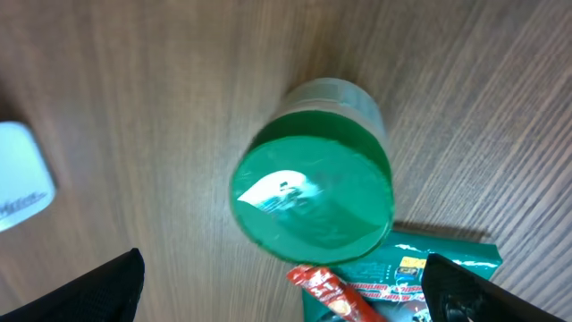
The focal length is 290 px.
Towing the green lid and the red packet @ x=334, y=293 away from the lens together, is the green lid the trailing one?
yes
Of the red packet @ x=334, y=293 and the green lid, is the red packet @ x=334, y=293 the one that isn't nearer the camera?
yes
